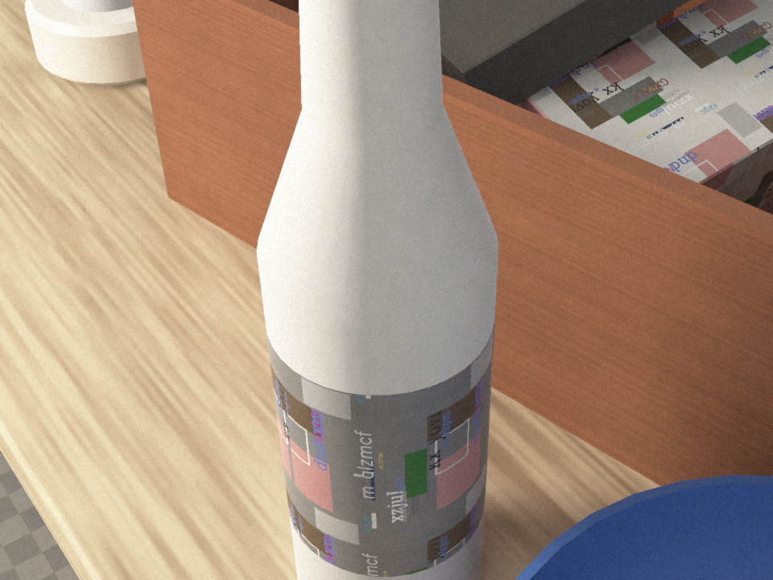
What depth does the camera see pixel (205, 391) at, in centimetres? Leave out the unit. 44.0
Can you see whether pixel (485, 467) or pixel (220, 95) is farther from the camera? pixel (220, 95)
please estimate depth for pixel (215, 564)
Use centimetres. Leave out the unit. 38.1
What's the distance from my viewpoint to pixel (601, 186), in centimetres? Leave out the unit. 34.7
